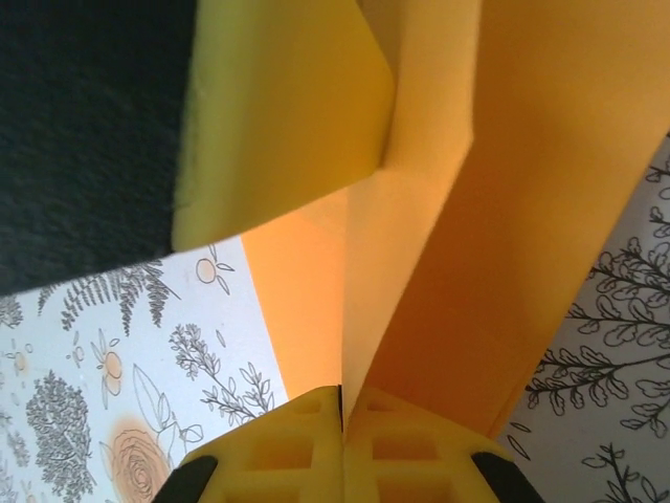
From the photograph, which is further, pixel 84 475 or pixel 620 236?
pixel 84 475

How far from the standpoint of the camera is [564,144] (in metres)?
0.07

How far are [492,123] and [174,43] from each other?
6.0 centimetres

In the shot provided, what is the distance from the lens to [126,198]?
3.5 centimetres

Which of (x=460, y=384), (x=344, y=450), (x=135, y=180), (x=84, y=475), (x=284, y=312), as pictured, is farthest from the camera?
(x=84, y=475)

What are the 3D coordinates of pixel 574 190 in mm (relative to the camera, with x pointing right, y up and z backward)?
(43, 11, -73)

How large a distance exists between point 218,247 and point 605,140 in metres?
0.10

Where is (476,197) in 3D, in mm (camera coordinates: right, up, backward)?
(27, 10, -79)

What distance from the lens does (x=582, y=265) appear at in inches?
2.97

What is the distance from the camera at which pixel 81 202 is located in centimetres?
3.3

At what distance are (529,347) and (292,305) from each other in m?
0.06

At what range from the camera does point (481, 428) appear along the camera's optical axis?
0.09 meters

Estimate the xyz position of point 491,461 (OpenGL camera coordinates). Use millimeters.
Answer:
(23, -32, -61)

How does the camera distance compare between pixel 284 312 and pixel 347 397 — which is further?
pixel 284 312

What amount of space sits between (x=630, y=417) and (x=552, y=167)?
0.05 metres

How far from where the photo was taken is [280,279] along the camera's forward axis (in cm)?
11.3

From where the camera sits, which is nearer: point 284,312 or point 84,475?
point 284,312

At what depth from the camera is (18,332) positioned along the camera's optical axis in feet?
0.65

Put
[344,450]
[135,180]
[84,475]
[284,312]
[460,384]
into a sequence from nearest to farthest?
[135,180] < [344,450] < [460,384] < [284,312] < [84,475]

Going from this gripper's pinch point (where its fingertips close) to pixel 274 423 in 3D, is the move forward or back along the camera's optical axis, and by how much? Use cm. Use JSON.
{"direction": "back", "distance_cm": 2.0}

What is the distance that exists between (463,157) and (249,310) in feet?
0.24

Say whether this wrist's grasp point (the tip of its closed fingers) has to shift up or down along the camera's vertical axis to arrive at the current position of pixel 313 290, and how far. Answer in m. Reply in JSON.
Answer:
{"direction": "up", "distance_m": 0.025}

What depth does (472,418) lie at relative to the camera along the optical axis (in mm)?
87

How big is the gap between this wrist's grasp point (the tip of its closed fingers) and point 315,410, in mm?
15

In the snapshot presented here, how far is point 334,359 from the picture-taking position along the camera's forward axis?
0.11 m

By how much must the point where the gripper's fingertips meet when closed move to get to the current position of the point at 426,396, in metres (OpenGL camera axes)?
(0.019, 0.003, 0.002)

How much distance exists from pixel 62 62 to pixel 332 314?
8.3 cm
